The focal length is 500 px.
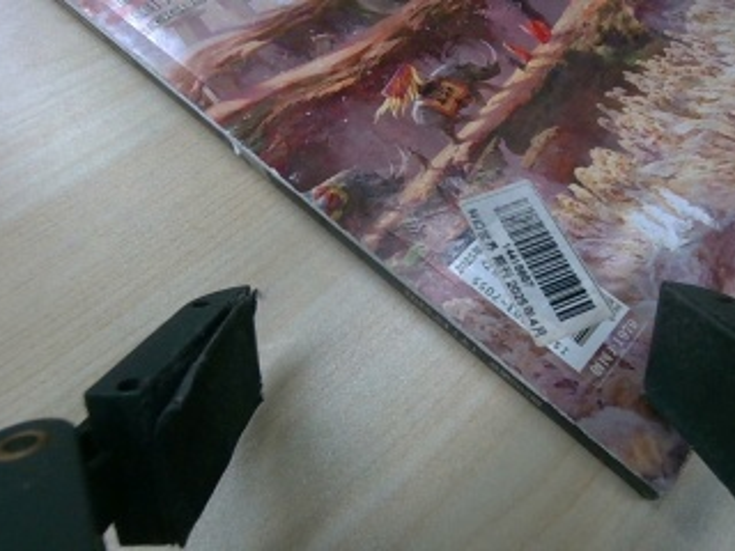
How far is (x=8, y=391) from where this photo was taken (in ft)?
0.377

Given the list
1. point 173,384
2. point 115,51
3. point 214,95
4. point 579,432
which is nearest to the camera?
point 173,384

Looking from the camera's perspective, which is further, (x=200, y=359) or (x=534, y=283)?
(x=534, y=283)

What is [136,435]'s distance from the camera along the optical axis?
6.3 centimetres

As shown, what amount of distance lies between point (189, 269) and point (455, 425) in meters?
0.073

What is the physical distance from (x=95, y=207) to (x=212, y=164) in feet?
0.104

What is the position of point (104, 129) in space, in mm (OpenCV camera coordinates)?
(-75, -42, 149)

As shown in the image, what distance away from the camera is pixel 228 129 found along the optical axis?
137mm

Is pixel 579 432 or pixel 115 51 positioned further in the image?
pixel 115 51

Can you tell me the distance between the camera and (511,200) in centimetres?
11.9

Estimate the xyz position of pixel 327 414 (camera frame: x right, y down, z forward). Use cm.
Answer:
(-0.8, 2.9, 10.6)

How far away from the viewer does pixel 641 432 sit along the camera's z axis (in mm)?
92

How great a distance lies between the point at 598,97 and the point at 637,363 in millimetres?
77

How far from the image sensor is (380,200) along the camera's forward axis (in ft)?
0.400

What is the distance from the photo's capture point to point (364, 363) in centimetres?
11.0

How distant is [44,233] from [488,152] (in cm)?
11.5

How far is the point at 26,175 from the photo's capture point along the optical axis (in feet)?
0.471
